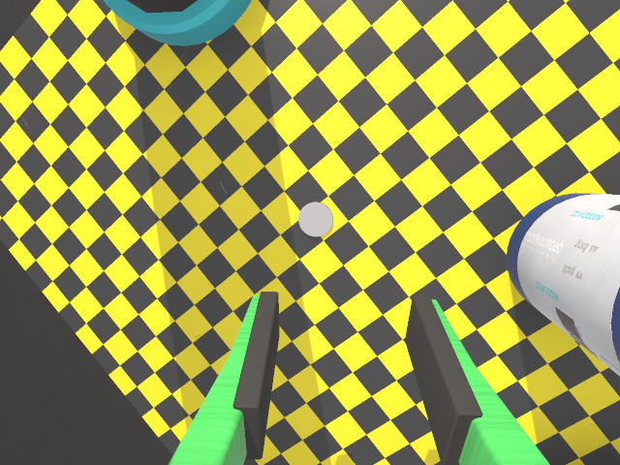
At what distance from the camera does the coin near (x=316, y=219) appear?
A: 9cm
B: 20cm
-> B: 20cm
whether point (x=70, y=103) is farther from the viewer than point (x=119, y=392)
A: No
B: Yes
-> A: No
Which is farther from the spot the photo was taken from, point (x=407, y=398) or point (x=604, y=135)?
A: point (x=604, y=135)
B: point (x=407, y=398)
-> B: point (x=407, y=398)
How far is point (x=597, y=464) from me, looking through this camera?
A: 20cm
B: 60cm
C: 28cm
D: 41cm
-> A: 20cm
Distance of point (x=553, y=418) from the lens?
A: 20cm
B: 34cm
-> A: 20cm
What's the depth to point (x=541, y=399)?
A: 59cm
B: 20cm
C: 34cm
-> B: 20cm
